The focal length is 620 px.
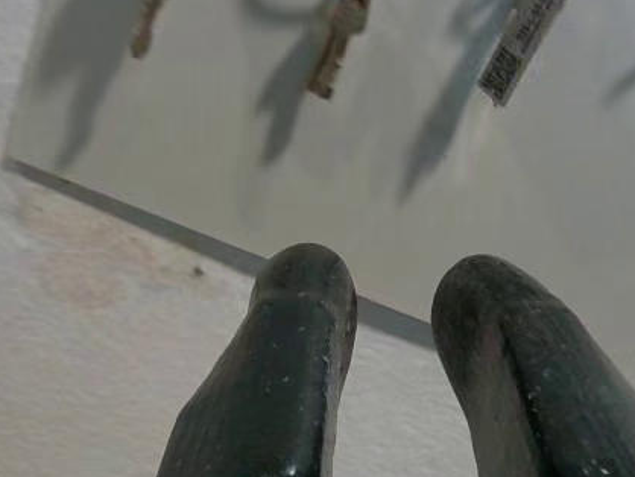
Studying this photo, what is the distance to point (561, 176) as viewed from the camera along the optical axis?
0.23 metres

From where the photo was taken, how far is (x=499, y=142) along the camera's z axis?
225 millimetres

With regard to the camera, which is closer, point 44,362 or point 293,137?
point 293,137

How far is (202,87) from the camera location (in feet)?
0.76

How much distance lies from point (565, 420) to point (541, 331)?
1.3cm

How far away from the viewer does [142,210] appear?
0.831ft

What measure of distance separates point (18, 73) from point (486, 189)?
0.18m

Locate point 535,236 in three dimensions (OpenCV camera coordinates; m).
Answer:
(0.084, -0.001, 0.234)

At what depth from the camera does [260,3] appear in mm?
221

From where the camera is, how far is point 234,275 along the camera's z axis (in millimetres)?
257

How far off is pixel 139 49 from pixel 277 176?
6.8 cm

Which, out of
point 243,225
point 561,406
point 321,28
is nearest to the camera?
point 561,406

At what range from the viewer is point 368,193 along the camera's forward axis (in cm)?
23.8

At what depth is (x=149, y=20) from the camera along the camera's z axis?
227 mm

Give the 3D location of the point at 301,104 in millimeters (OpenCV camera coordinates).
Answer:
(-6, -50, 230)

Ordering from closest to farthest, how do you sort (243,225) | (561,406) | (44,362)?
(561,406)
(243,225)
(44,362)

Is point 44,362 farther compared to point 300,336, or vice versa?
point 44,362

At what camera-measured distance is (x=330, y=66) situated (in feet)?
0.73

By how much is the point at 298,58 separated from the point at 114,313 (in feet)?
0.44

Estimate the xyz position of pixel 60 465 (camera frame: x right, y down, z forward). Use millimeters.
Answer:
(-121, 107, 300)

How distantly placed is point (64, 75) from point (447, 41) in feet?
0.47

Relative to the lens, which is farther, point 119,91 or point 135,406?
point 135,406
